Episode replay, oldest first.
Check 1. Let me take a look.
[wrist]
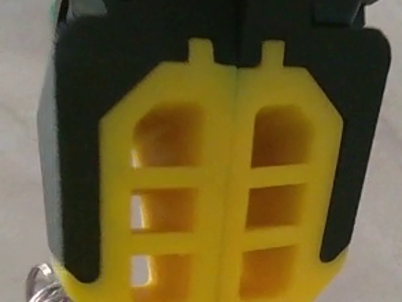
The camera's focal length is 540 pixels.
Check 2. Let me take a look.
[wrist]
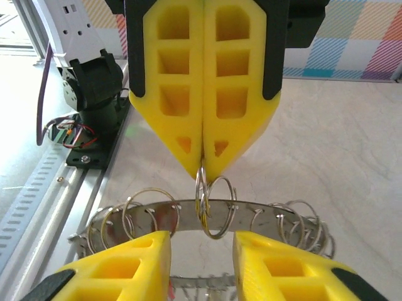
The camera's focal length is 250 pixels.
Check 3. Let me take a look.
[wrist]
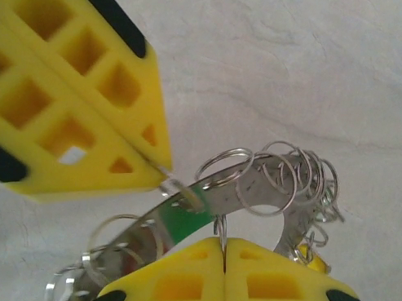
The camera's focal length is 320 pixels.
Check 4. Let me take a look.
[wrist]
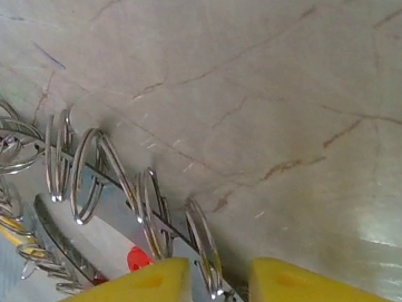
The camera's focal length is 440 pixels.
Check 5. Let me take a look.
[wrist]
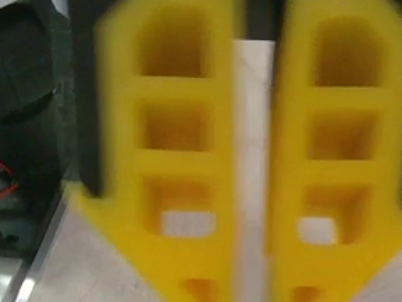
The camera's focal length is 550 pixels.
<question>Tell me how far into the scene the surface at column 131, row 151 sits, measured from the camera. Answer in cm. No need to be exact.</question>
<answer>8</answer>
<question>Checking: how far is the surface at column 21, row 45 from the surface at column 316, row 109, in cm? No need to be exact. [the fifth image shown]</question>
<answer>33</answer>
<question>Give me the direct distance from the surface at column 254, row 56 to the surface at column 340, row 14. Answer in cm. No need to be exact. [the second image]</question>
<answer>70</answer>
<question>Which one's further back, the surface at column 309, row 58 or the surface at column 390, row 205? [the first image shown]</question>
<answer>surface at column 390, row 205</answer>
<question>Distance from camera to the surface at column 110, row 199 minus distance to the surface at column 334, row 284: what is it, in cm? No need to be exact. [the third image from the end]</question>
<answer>27</answer>
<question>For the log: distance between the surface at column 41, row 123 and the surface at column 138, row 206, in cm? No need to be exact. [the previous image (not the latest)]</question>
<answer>4</answer>
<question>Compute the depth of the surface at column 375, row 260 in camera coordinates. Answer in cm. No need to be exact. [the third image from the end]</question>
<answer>27</answer>
